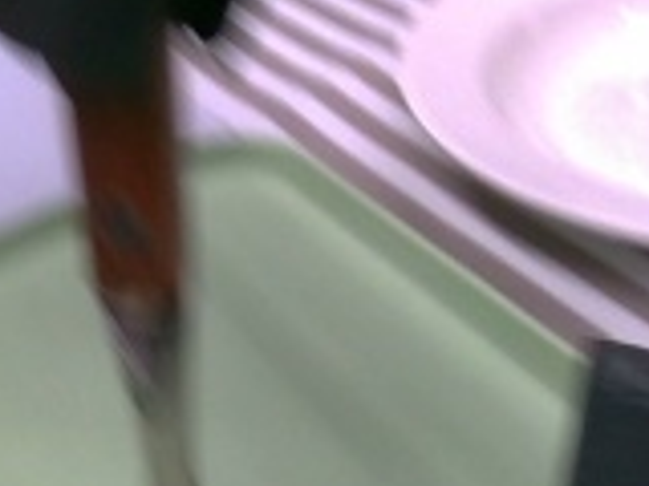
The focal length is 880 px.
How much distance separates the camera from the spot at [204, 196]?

0.323m

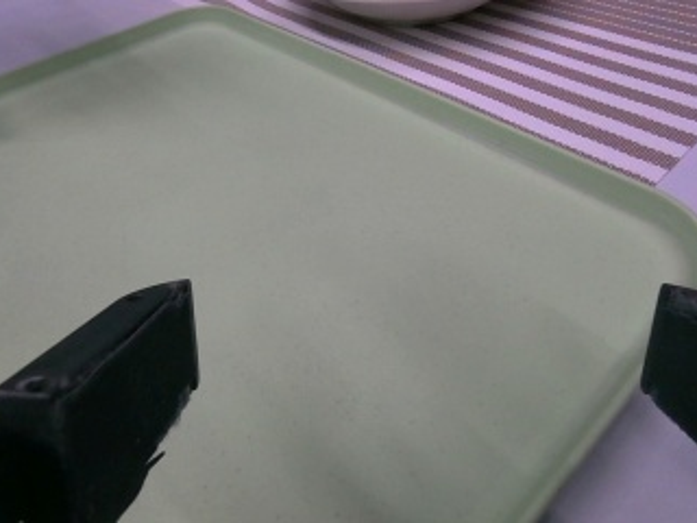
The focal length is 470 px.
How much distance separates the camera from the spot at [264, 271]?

0.184m

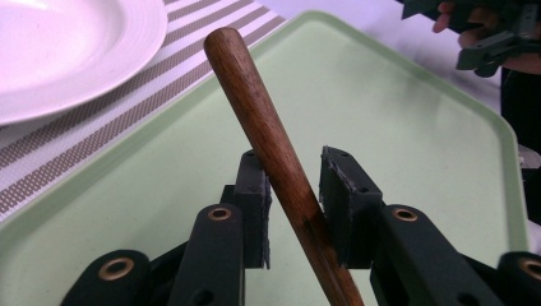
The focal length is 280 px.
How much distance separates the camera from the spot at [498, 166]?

0.270m

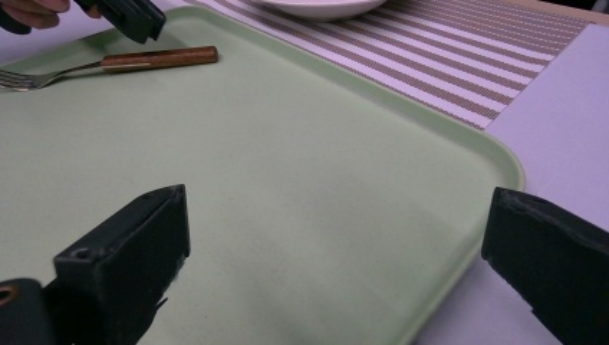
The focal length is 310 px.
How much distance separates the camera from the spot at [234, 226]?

0.163m

